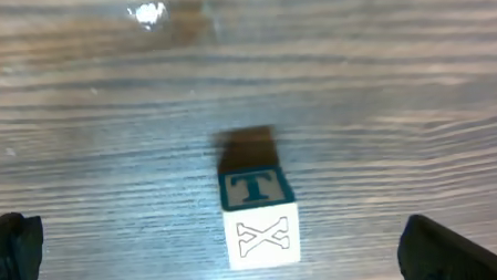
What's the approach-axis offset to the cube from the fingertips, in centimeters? 3.7
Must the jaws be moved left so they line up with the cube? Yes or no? no
